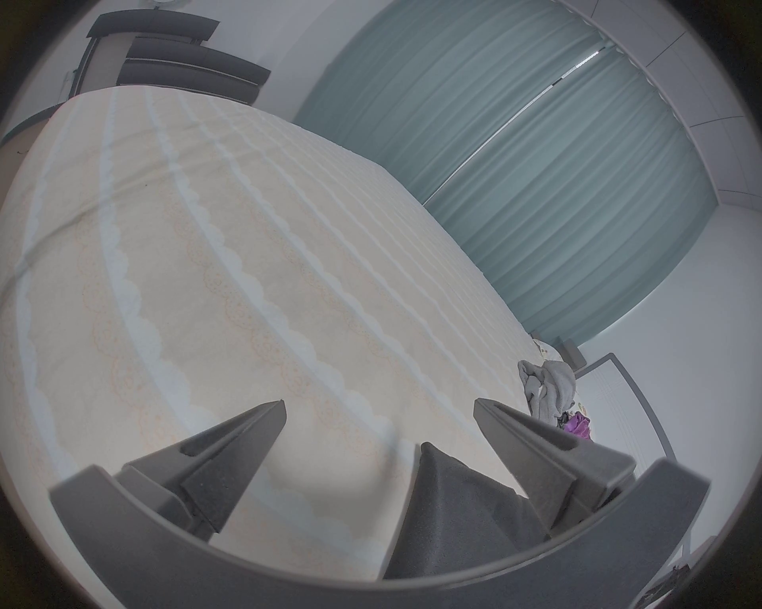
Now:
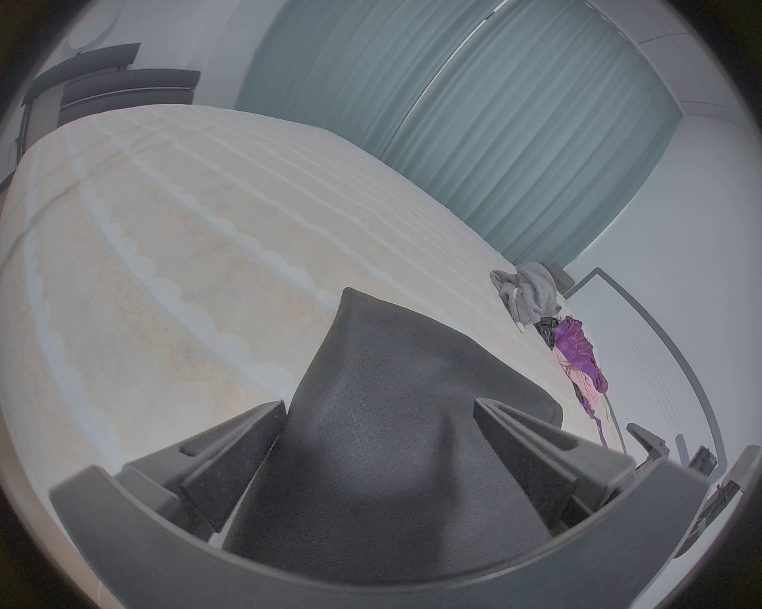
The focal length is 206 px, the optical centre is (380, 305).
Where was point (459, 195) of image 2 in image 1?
[491, 259]
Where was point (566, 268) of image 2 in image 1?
[580, 346]
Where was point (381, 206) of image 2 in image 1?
[438, 290]
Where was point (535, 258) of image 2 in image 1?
[552, 334]
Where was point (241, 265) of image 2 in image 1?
[329, 419]
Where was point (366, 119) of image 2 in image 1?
[419, 163]
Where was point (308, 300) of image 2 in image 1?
[394, 458]
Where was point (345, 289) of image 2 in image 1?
[423, 436]
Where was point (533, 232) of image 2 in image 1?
[556, 307]
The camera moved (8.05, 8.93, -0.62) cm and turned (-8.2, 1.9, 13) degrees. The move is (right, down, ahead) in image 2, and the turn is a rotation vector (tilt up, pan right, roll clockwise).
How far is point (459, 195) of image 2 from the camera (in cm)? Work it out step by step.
Match in image 1: (491, 259)
Lens distortion: too large to triangulate
Estimated depth ≈ 130.4 cm
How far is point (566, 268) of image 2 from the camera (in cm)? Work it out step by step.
Match in image 1: (580, 346)
Lens distortion: too large to triangulate
Estimated depth ≈ 131.8 cm
